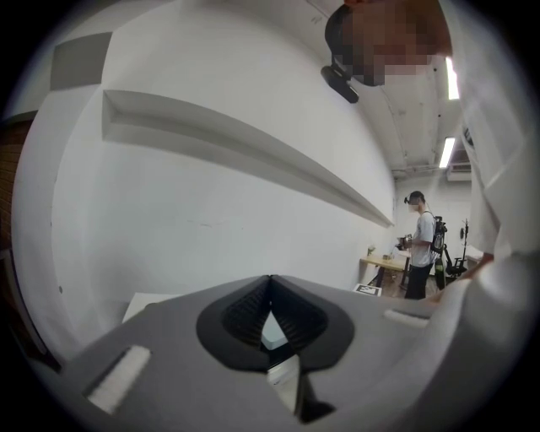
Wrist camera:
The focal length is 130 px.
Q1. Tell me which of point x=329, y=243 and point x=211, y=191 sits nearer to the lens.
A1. point x=211, y=191

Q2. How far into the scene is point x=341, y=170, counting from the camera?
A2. 86.2 centimetres

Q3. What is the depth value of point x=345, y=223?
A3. 124.8 centimetres

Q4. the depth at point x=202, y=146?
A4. 50.5 centimetres

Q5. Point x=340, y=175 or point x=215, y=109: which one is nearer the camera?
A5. point x=215, y=109

